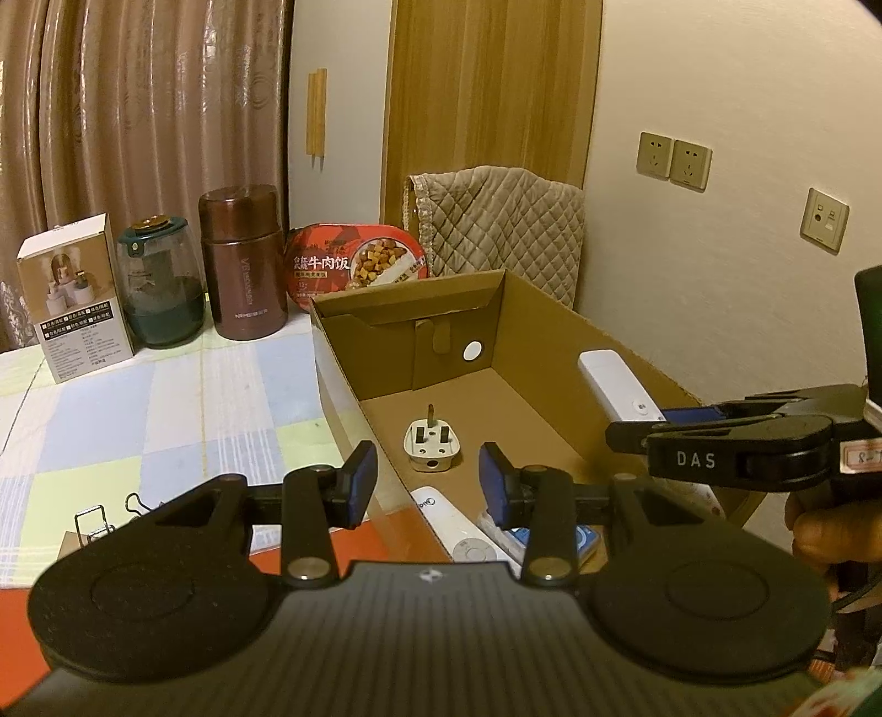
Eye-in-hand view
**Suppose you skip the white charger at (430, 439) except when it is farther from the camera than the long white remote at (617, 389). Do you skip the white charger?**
No.

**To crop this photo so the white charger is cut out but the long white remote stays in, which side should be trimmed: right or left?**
Left.

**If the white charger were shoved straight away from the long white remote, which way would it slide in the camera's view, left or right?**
Left.

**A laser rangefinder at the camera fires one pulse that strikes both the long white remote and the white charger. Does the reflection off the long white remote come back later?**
No.

